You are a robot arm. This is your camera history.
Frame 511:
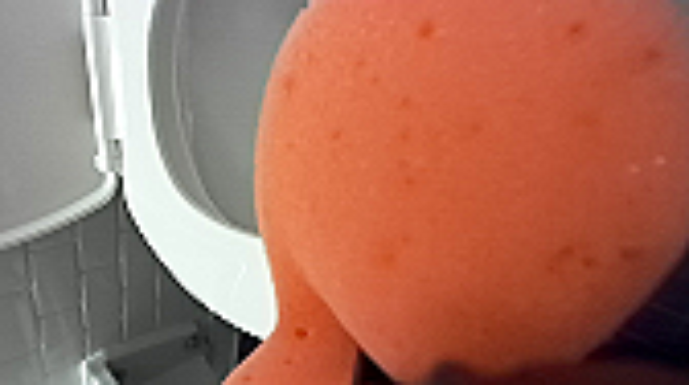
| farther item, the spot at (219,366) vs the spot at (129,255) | The spot at (219,366). |
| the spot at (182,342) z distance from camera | 0.998 meters. |
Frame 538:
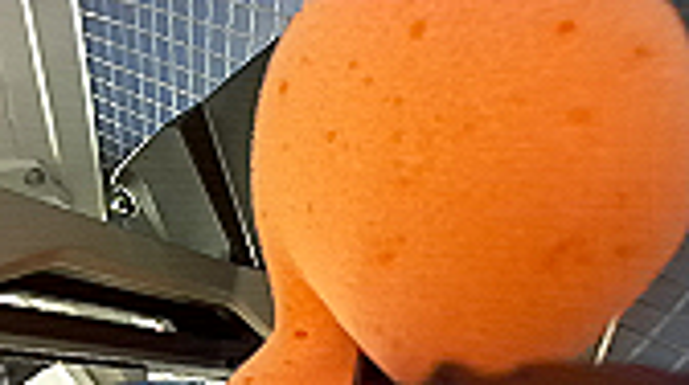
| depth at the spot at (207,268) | 0.268 meters. |
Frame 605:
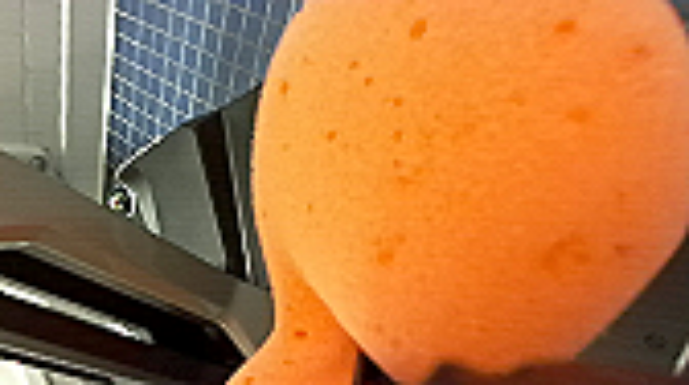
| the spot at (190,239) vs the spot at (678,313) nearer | The spot at (678,313). |
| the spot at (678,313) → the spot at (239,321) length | 0.274 meters. |
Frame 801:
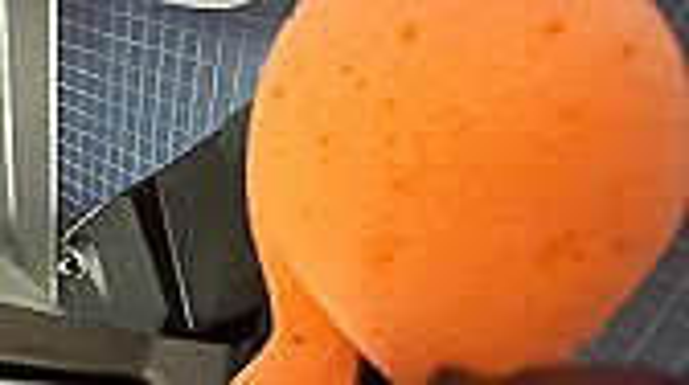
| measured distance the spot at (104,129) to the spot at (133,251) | 0.529 meters. |
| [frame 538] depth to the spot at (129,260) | 0.228 meters. |
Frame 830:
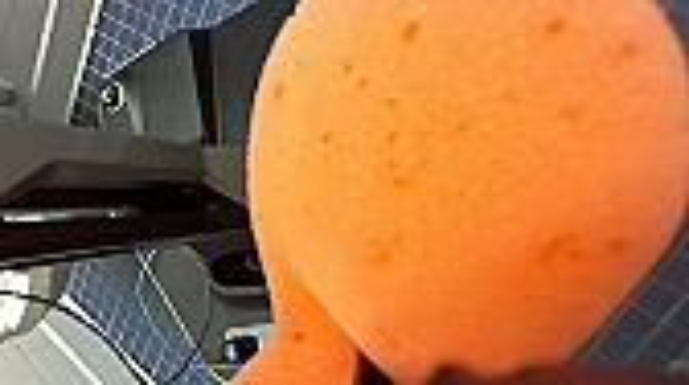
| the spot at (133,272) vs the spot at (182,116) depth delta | 0.449 meters. |
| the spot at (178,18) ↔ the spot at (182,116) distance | 0.491 meters. |
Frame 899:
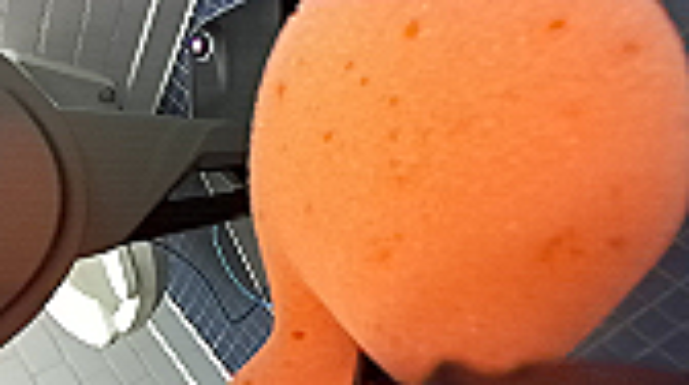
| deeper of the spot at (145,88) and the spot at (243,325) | The spot at (145,88). |
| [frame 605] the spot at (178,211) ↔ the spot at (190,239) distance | 0.042 meters. |
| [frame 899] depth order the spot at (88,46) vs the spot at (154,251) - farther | The spot at (88,46). |
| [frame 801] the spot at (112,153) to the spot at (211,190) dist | 0.568 meters. |
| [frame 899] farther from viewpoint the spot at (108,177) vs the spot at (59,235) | The spot at (108,177). |
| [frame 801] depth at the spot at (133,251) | 0.514 meters. |
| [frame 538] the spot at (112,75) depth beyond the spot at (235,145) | 0.411 meters. |
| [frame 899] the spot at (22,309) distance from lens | 0.130 meters. |
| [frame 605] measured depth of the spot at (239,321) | 0.234 meters. |
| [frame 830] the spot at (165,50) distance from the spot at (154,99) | 0.080 meters. |
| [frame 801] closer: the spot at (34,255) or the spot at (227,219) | The spot at (227,219). |
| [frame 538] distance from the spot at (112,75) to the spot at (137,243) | 0.827 meters. |
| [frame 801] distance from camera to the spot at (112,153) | 0.893 meters. |
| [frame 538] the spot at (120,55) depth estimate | 0.838 meters. |
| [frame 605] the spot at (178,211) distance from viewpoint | 0.467 meters. |
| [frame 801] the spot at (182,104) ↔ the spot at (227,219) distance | 0.416 meters. |
